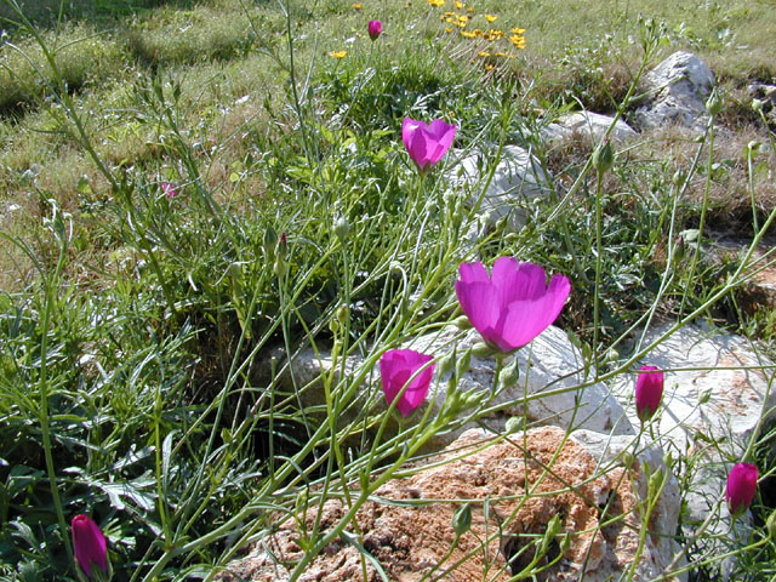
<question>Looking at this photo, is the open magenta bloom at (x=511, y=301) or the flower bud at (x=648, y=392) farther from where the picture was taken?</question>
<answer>the flower bud</answer>
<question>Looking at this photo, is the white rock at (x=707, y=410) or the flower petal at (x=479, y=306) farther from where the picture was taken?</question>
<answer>the white rock</answer>
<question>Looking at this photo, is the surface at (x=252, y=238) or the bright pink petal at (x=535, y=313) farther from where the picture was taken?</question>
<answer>the surface at (x=252, y=238)</answer>
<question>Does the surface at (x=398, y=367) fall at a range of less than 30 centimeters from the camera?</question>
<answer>no</answer>
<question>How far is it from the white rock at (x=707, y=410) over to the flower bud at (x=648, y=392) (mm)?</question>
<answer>about 371 millimeters</answer>
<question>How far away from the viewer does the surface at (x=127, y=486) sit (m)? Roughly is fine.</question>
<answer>about 0.65 meters</answer>
